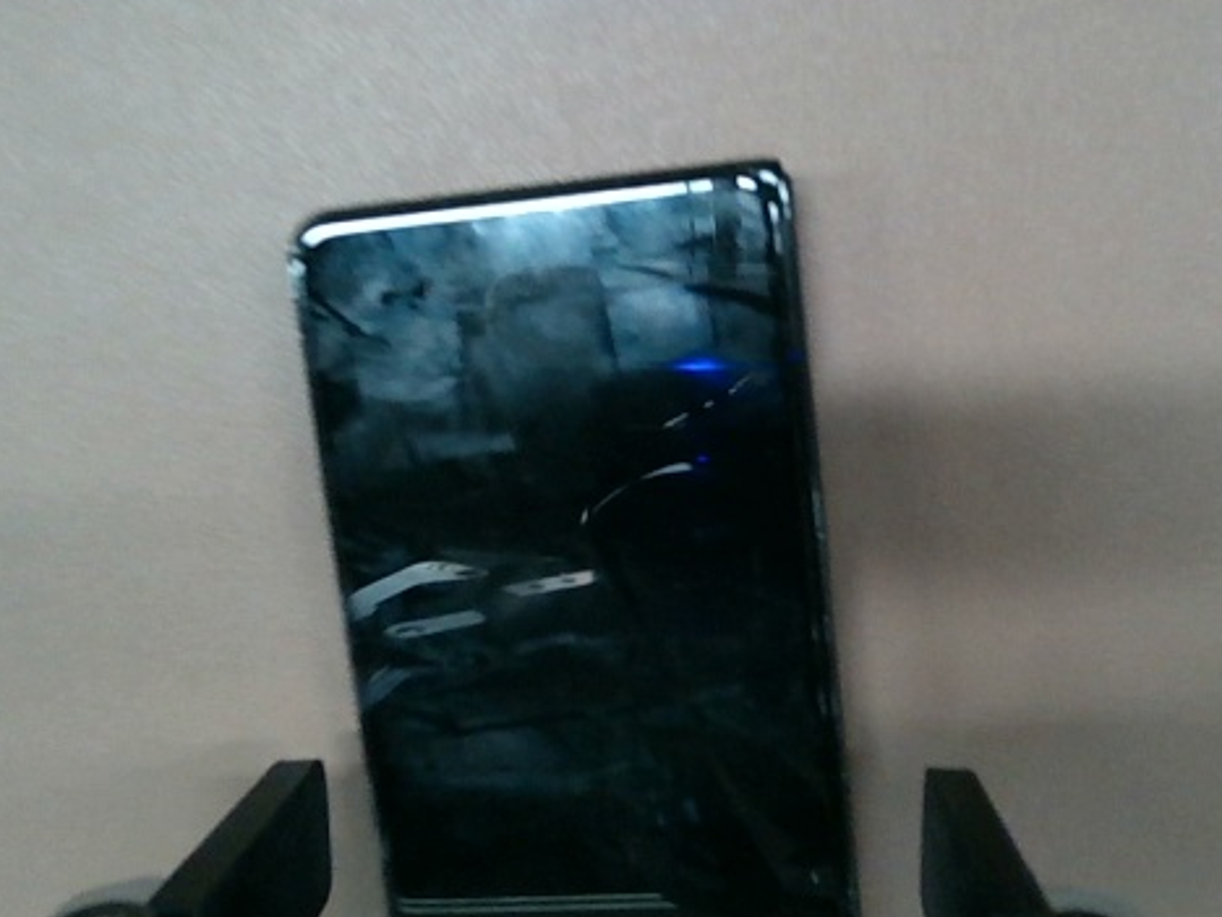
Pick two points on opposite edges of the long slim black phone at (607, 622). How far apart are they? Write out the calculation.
Actual size ≈ 7.1 cm
Edge pixels: (351, 646), (827, 602)
Size in pixels = √((827 − 351)² + (646 − 602)²) = 478 px
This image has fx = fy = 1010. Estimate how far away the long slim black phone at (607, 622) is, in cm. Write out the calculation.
Depth = focal length × actual size / size in pixels = 1010 × 7.1 / 478 = 15.0 cm
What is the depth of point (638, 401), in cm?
14.4
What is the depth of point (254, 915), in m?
0.125
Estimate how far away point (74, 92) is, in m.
0.148
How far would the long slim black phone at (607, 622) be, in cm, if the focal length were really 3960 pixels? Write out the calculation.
Depth = focal length × actual size / size in pixels = 3960 × 7.1 / 478 = 58.8 cm
